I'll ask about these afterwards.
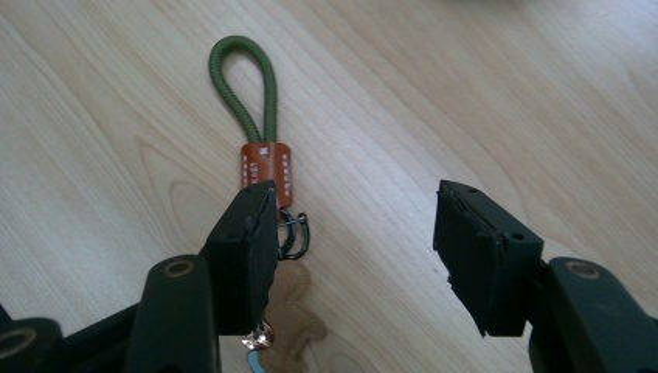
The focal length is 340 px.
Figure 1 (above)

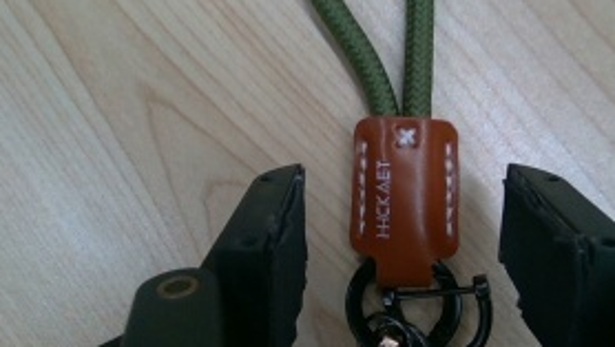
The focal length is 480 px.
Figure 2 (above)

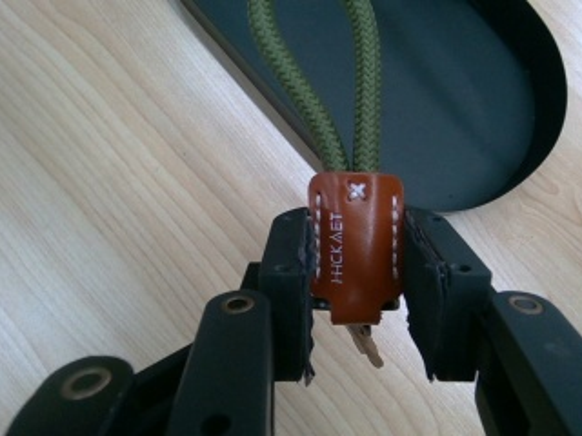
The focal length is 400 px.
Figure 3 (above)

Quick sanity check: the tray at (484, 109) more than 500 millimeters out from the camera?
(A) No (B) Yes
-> (A)
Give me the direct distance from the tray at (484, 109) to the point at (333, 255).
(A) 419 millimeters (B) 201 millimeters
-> (B)
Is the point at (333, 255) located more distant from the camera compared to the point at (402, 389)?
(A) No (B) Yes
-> (A)
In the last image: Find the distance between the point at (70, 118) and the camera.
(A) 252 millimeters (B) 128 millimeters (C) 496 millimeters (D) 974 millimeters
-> (A)
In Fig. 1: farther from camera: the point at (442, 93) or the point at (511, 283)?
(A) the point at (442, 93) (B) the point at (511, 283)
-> (A)
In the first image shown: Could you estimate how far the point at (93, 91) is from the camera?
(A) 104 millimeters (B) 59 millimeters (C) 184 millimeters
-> (C)
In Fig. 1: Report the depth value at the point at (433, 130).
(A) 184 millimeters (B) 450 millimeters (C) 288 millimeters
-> (A)
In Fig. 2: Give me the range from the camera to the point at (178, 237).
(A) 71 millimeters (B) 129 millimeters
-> (B)
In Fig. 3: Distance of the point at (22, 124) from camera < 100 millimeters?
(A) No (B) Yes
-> (A)
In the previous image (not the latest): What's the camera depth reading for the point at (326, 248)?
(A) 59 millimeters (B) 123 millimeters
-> (B)
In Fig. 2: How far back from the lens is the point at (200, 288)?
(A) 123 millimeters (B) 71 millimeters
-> (B)
